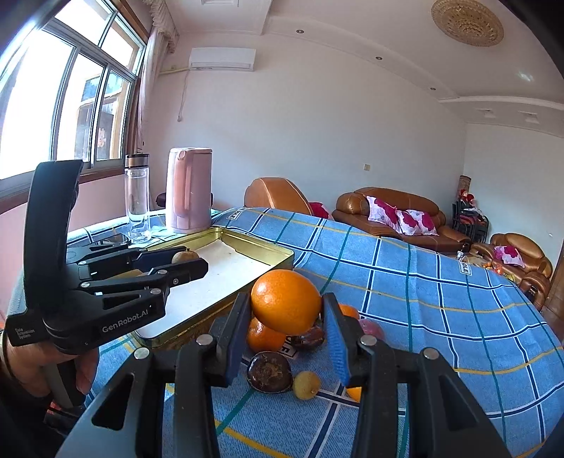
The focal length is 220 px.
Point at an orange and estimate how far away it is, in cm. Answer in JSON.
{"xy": [284, 299], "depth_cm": 10.5}
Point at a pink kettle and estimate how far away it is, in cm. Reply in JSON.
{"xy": [189, 178], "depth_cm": 48.5}
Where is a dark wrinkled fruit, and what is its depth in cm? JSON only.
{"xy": [269, 372], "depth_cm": 16.9}
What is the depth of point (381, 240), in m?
0.46
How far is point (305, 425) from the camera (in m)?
0.14
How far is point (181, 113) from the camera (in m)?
2.04
